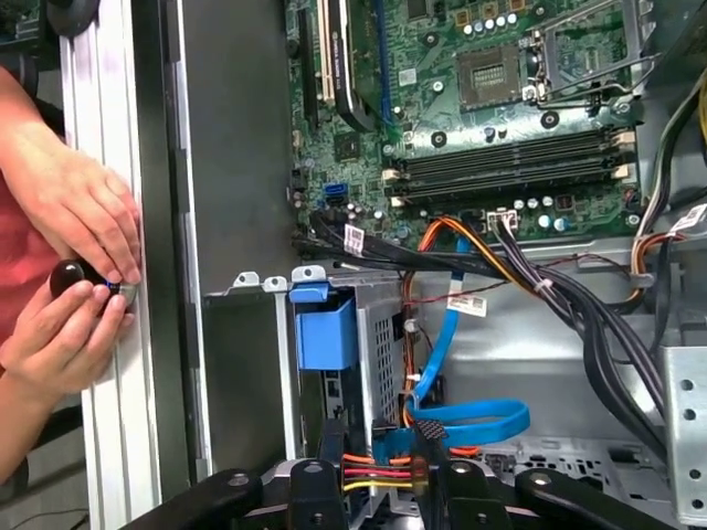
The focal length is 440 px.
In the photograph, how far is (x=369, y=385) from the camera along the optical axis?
0.20 metres

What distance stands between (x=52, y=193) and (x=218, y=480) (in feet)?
1.39

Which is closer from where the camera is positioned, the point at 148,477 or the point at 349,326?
the point at 349,326

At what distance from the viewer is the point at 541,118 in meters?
0.29

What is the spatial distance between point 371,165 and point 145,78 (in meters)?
0.17

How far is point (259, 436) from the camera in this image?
282 mm

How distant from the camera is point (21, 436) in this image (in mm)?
489

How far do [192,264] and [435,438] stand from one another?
0.462 ft

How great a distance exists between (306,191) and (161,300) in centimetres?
17.5

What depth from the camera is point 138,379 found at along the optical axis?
45.1 cm

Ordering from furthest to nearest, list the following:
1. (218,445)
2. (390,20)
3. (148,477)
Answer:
1. (148,477)
2. (390,20)
3. (218,445)

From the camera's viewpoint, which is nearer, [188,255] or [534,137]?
[188,255]

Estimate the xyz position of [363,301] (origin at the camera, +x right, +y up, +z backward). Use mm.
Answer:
(6, -16, -216)

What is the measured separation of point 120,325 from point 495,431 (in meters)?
0.40

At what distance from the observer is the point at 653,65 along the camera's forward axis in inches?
9.95

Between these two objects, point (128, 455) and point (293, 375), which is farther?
point (128, 455)

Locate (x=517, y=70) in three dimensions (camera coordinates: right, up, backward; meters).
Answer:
(0.115, 0.137, -0.299)

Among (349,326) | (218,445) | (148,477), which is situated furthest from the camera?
(148,477)

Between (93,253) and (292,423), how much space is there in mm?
307

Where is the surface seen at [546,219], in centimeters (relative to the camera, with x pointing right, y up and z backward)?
(12.8, 3.3, -28.7)

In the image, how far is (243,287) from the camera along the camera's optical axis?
21.7cm

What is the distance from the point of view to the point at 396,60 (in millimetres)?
333

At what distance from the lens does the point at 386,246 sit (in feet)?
0.86
